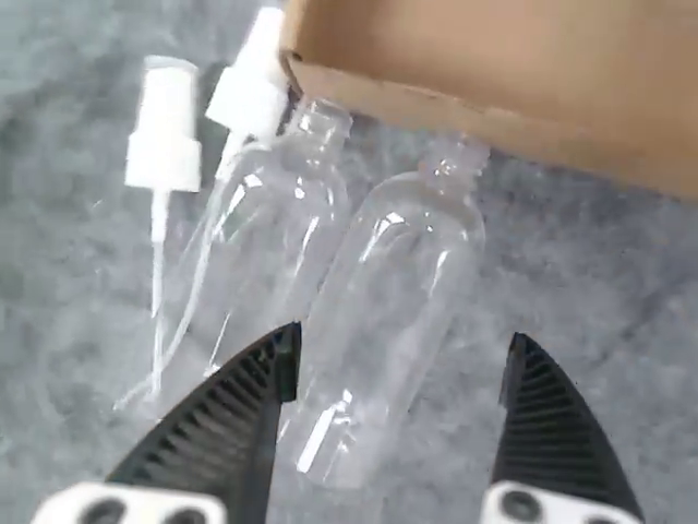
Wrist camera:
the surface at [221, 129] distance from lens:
175 millimetres.
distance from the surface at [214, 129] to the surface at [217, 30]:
34 millimetres.
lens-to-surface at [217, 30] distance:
174 millimetres.
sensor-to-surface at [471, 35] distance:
173 millimetres.
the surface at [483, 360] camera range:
180 millimetres.
